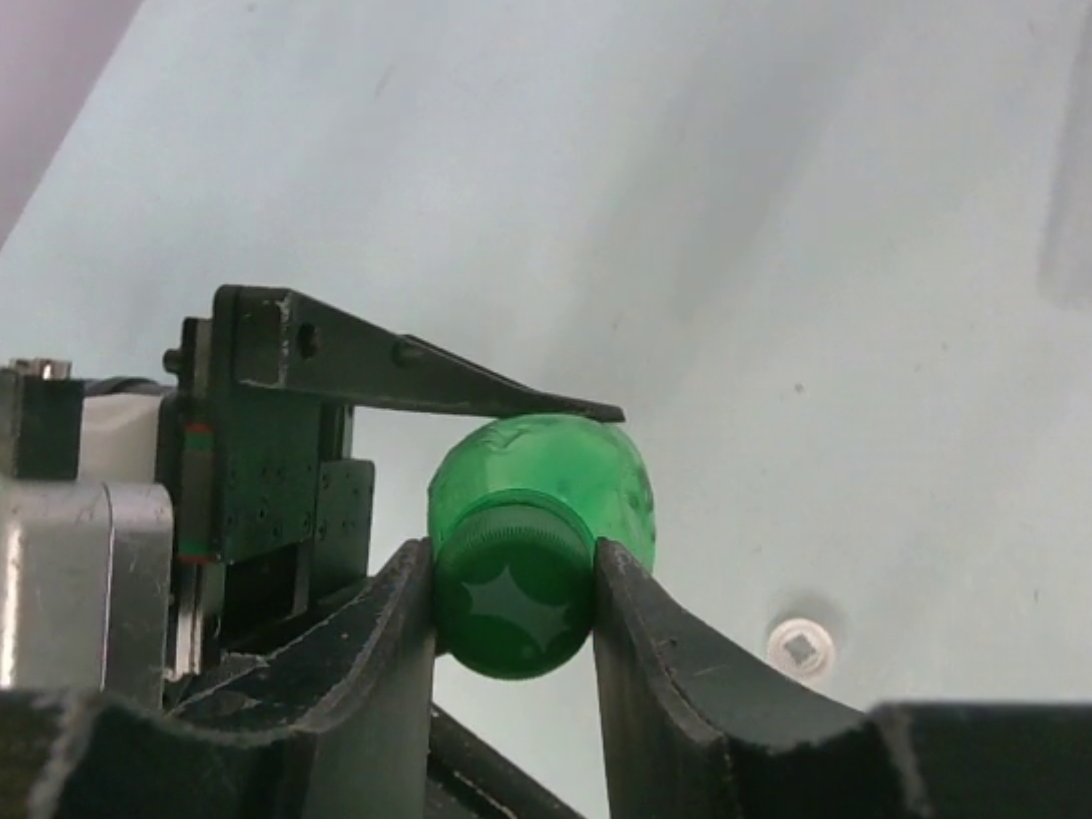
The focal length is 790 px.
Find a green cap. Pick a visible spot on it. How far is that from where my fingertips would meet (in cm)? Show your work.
Where the fingertips would meet: pixel (515, 562), depth ≈ 14.9 cm
Green cap: pixel (515, 563), depth ≈ 13.4 cm
Ahead = object depth - fingertip depth = 13.4 - 14.9 = -1.5 cm
Right of the fingertips ≈ 0.0 cm
Down from the fingertips ≈ -0.1 cm
Distance = √(ahead² + right² + down²) = √((-1.5)² + 0.0² + (-0.1)²) = 1.5 cm
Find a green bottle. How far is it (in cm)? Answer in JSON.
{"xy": [527, 493], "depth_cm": 14.8}
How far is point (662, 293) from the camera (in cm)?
42.8
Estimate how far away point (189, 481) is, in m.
0.17
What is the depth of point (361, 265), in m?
0.49
